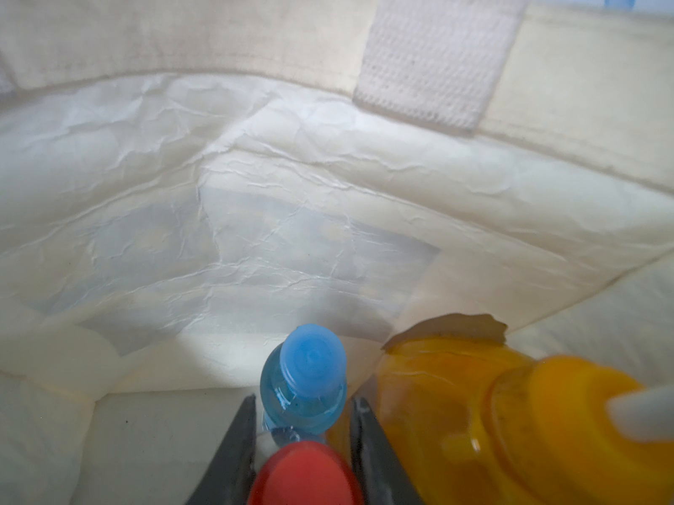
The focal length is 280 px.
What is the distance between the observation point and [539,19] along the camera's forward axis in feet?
0.270

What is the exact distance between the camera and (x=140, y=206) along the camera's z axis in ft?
0.421

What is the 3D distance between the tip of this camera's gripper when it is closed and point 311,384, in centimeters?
3.4

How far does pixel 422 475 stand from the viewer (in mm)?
105

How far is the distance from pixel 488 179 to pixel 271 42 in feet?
0.287

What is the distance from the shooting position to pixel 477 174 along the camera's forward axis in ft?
0.349

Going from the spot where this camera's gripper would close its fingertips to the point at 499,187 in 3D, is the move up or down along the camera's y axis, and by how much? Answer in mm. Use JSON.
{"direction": "up", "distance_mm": 72}

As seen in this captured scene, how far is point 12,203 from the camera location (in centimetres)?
9.6

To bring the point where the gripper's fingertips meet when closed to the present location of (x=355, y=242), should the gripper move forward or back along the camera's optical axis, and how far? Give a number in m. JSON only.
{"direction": "forward", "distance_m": 0.068}

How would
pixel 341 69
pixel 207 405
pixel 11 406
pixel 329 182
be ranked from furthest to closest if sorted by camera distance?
pixel 207 405 > pixel 11 406 > pixel 329 182 > pixel 341 69

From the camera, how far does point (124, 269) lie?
0.152 m

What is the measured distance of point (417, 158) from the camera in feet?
0.351

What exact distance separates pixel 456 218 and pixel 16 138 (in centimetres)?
16.6

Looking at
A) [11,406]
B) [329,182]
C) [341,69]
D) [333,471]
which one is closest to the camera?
[333,471]

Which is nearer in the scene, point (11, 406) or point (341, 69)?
point (341, 69)

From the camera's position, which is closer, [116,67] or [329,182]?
[116,67]

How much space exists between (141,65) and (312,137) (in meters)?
0.063

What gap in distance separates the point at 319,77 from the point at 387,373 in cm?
11.5

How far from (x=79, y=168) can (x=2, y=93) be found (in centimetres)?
2.9

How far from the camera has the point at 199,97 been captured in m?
0.103

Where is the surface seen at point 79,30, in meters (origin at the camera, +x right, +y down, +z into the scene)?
(-0.078, -0.063, 0.079)

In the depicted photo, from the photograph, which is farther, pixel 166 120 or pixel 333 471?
pixel 166 120

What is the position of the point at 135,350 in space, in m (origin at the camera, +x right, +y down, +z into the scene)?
(-0.168, 0.076, 0.220)

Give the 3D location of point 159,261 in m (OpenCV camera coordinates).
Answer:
(-0.108, 0.005, 0.161)

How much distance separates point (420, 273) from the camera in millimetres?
173

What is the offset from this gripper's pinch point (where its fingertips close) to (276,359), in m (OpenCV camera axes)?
(-0.024, 0.000, 0.048)

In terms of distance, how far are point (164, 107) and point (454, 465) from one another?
15.9cm
